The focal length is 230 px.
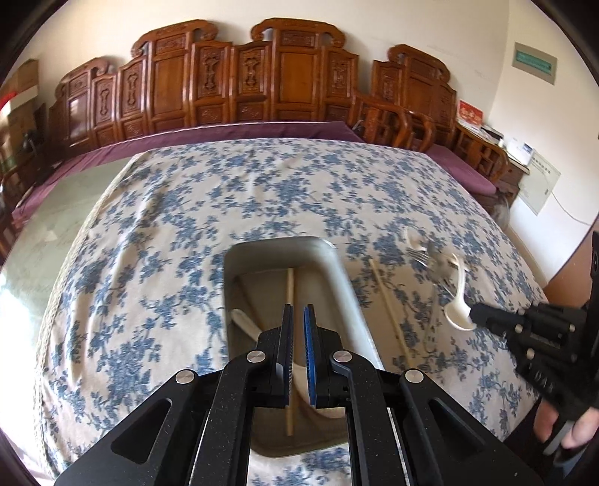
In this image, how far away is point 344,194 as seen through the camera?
16.92 inches

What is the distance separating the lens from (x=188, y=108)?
956mm

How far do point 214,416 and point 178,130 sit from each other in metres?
1.319

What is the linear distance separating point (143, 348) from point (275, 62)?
132.9 cm

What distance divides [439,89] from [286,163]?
1455 millimetres

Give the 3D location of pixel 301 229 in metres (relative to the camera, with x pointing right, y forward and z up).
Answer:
(0.004, 0.348, 0.037)

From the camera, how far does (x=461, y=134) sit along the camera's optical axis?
1.139m

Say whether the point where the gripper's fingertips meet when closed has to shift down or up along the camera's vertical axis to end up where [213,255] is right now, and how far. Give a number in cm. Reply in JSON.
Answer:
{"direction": "up", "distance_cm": 3.3}

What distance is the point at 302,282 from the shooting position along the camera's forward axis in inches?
10.98

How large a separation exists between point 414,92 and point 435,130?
66.8 cm

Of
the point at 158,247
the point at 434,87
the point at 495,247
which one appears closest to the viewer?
the point at 158,247

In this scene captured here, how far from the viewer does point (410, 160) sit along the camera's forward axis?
62.3 centimetres

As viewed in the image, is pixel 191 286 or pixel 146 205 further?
pixel 146 205

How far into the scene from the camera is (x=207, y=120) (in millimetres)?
1025

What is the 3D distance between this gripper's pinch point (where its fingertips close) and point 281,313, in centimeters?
12.5

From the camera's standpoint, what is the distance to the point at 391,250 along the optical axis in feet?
1.109

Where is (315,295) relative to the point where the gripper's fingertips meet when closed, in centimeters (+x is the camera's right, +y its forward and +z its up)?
(1.9, 13.9, -1.4)

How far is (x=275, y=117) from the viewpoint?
1089 mm

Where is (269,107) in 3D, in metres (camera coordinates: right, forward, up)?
(-0.160, 1.051, 0.789)

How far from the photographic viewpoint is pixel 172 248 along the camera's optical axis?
0.297 metres

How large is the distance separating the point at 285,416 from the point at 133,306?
8.63 inches

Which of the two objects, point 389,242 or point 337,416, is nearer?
point 337,416

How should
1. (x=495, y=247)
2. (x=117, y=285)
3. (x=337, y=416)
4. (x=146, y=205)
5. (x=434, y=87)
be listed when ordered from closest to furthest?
(x=337, y=416)
(x=117, y=285)
(x=146, y=205)
(x=495, y=247)
(x=434, y=87)

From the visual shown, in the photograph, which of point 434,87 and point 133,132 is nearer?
point 133,132

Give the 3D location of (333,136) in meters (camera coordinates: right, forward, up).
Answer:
(0.159, 0.972, 0.553)

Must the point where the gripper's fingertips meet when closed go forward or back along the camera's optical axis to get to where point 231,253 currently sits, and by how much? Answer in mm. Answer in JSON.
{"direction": "forward", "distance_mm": 108}

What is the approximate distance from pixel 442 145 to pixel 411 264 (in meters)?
1.475
